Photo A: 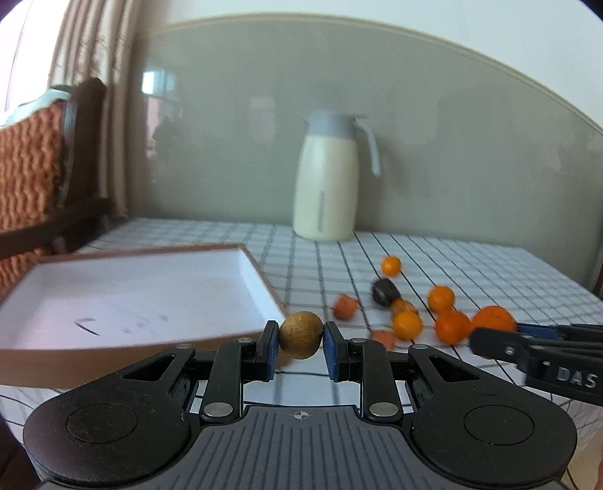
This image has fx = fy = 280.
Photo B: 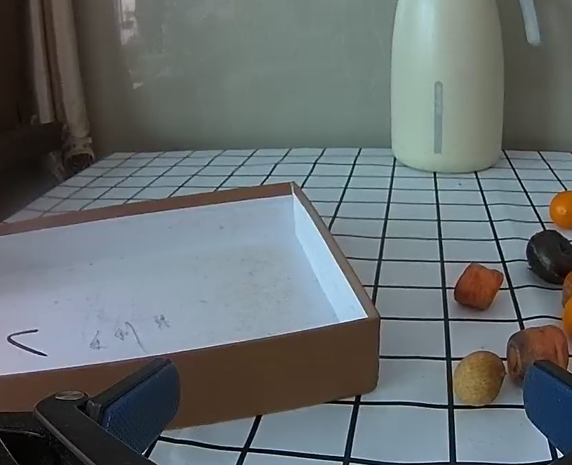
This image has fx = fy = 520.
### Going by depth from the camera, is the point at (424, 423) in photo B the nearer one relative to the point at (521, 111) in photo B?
yes

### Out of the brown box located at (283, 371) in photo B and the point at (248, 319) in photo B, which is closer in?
the brown box located at (283, 371) in photo B

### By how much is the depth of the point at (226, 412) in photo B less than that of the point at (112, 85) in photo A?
28 centimeters

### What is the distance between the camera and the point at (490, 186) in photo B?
approx. 52 centimeters

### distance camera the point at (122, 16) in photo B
approx. 73 centimeters

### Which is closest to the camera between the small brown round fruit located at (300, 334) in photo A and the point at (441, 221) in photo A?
the small brown round fruit located at (300, 334) in photo A

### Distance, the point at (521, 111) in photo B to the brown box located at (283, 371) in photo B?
approx. 56 centimeters

